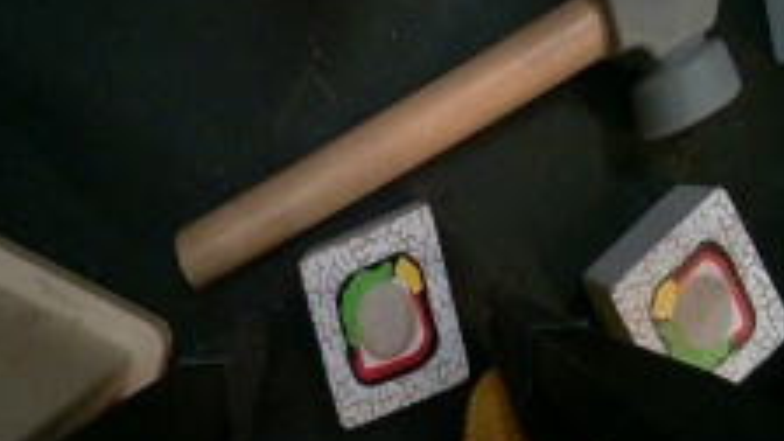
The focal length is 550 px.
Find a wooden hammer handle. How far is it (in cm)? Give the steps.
Position in the image: (530, 54)
Edges: (184, 265), (603, 19)
Span in pixels = √((603 − 184)² + (265 − 19)²) = 486 px
Real span ≈ 13.4 cm
Distance from the camera = focal length × real span / span in pixels = 550 × 13.4 / 486 = 15.2 cm
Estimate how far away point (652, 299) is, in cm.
15.8
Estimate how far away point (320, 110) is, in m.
0.174
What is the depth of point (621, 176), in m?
0.172
